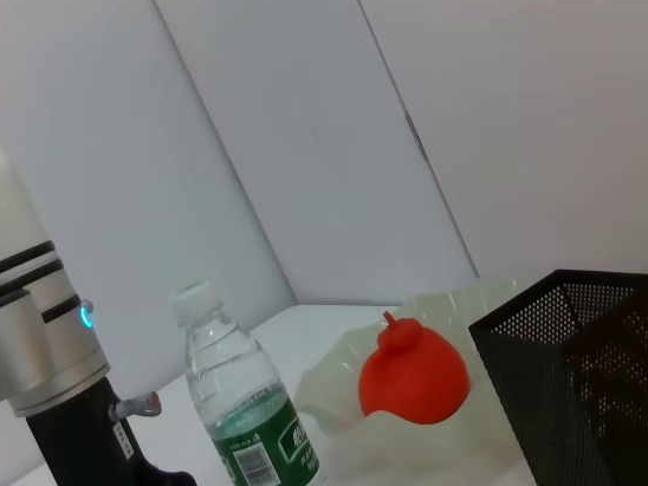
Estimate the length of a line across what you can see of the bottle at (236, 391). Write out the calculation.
True span ≈ 5.8 cm
Opposite edges: (197, 411), (277, 371)
Span in pixels = √((277 - 197)² + (411 - 371)²) = 89 px
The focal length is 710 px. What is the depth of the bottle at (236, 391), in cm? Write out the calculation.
Distance = focal length × true span / span in pixels = 710 × 5.8 / 89 = 46.3 cm
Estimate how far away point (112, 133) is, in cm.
95.0
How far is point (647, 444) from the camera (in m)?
0.348
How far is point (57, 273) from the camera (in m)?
0.428
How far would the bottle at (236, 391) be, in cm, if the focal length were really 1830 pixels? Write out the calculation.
Distance = focal length × true span / span in pixels = 1830 × 5.8 / 89 = 119.3 cm
